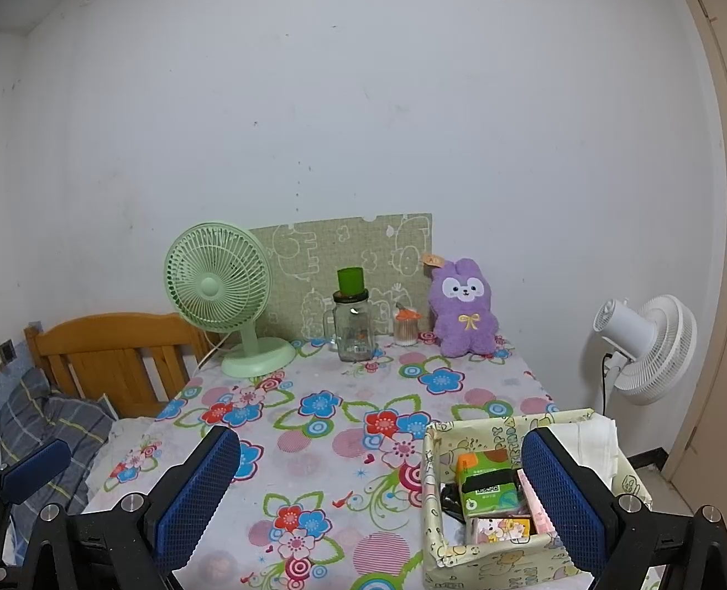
the spot at x=668, y=372 camera distance - 49.6 centimeters
the spot at x=471, y=533 camera distance - 22.9 centimeters
the spot at x=219, y=489 camera distance - 8.5 centimeters
the spot at x=500, y=190 camera distance - 71.4 centimeters
the spot at x=652, y=432 camera distance - 88.7 centimeters
the spot at x=471, y=190 camera distance - 71.9 centimeters
real distance the spot at x=652, y=432 to the spot at x=194, y=495 - 149.7 centimeters
